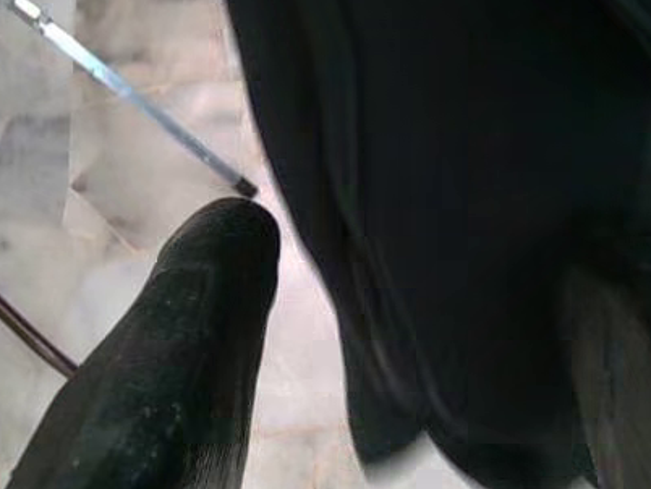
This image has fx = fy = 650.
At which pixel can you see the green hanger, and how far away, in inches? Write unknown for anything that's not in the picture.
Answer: unknown
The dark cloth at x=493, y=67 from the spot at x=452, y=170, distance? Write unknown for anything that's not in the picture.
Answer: 0.6 inches
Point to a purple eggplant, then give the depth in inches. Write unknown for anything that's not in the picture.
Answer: unknown
